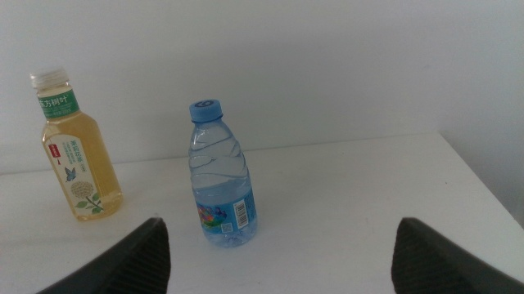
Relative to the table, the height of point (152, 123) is 6.0 cm.
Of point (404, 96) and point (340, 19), point (404, 96) is lower.
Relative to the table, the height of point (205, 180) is 8.6 cm.
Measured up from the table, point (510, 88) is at 7.0 cm.
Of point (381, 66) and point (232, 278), point (381, 66) is higher.
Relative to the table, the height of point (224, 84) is 11.9 cm.
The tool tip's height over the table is 18.9 cm.
